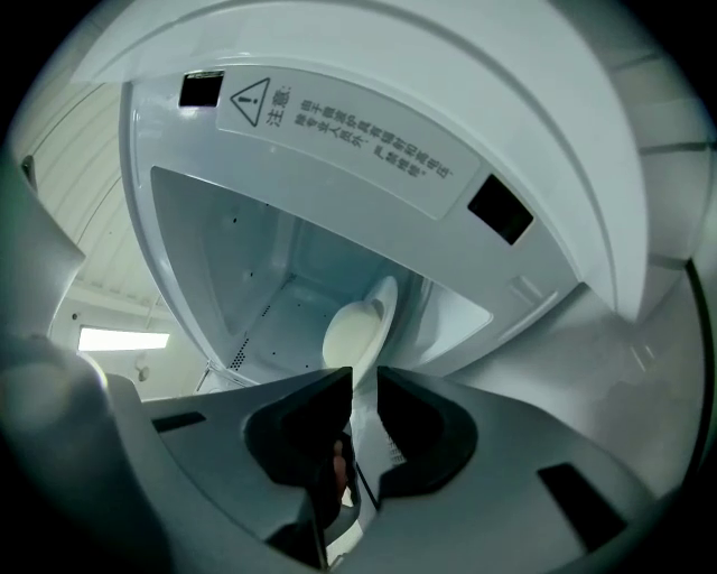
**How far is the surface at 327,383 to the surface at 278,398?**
Approx. 27 mm.

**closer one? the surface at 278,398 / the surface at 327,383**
The surface at 278,398.

